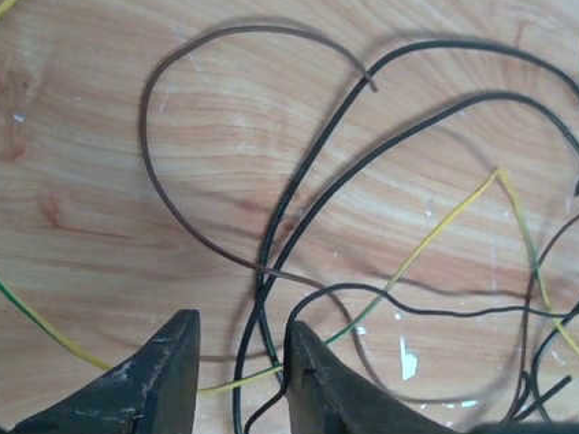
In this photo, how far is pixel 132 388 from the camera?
88 millimetres

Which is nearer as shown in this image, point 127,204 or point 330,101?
point 127,204

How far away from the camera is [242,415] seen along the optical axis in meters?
0.173

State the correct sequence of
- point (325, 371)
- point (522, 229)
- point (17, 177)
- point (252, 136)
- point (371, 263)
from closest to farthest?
point (325, 371) < point (17, 177) < point (252, 136) < point (371, 263) < point (522, 229)

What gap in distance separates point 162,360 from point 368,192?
117mm

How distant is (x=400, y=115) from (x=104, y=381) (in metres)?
0.153

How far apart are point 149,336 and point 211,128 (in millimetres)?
67

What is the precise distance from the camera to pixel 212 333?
168 millimetres

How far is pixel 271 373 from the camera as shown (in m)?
0.179

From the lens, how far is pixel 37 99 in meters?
0.141

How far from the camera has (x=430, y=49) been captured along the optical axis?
0.215 m

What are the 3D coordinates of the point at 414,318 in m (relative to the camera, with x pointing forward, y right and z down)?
(0.213, 0.049, 0.040)

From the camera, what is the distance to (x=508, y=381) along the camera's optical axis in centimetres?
24.3

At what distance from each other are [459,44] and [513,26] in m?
0.037

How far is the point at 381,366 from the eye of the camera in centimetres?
20.5

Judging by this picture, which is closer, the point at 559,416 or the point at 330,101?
the point at 330,101

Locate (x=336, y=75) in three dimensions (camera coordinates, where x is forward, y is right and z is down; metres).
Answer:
(0.192, 0.016, -0.049)

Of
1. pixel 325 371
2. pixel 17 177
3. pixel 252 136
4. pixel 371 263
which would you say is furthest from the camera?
pixel 371 263

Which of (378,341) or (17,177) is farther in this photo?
(378,341)

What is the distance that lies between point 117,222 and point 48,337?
0.038 metres

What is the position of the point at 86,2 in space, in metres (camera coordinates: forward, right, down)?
(0.148, -0.056, -0.059)

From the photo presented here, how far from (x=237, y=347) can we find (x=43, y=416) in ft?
0.330

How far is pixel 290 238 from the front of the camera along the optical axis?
180 mm
